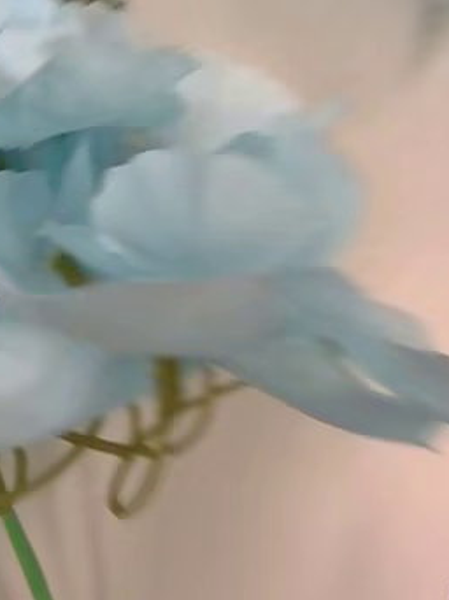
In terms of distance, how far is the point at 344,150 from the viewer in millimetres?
182

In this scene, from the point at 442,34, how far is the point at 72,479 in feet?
0.497

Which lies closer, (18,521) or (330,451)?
(18,521)

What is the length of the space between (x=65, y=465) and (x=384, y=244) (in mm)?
104

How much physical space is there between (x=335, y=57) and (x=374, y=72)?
1.2cm

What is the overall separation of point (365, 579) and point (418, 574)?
0.019m

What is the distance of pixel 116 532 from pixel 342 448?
0.225 feet

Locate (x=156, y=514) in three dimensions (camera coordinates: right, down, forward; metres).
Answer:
(-0.018, 0.058, 0.188)

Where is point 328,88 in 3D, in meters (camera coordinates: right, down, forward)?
(0.026, -0.054, 0.177)

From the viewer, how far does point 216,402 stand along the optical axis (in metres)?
0.187

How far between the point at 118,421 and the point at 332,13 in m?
0.117

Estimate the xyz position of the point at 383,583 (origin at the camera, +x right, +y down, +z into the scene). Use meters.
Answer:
(0.048, 0.087, 0.223)

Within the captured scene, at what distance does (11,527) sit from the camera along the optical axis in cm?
17.1

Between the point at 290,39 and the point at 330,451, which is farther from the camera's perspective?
the point at 330,451

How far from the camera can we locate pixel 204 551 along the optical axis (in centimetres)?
19.6

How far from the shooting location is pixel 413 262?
0.198m

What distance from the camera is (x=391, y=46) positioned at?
0.592 ft

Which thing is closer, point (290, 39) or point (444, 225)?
point (290, 39)

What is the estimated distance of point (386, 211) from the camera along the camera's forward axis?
191mm

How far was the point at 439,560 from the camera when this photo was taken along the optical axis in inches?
9.01

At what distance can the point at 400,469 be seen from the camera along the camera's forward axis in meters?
0.214
